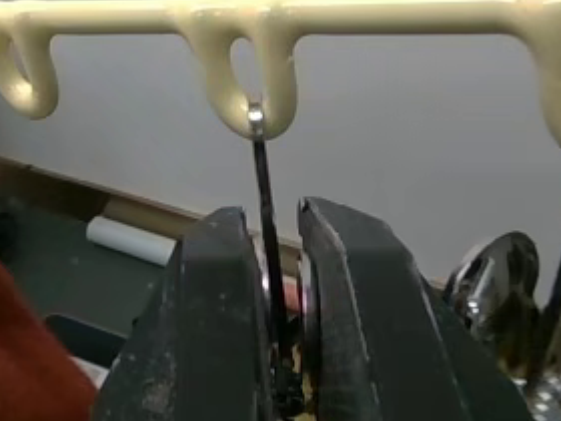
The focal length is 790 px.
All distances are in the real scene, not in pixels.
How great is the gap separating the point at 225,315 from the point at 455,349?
0.069 ft

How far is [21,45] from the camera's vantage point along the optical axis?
0.115 metres

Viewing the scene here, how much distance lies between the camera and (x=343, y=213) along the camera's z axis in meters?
0.098

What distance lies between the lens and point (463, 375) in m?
0.070

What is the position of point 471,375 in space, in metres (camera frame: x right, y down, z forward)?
(0.016, 0.014, 0.071)

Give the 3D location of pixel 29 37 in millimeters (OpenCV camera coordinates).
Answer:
(-38, -26, 114)

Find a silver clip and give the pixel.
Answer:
(269, 239)

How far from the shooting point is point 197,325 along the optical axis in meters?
0.072

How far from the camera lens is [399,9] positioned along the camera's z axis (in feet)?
0.303

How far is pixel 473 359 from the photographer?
7.2cm

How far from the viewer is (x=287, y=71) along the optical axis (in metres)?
0.106

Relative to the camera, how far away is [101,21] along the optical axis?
0.357 ft
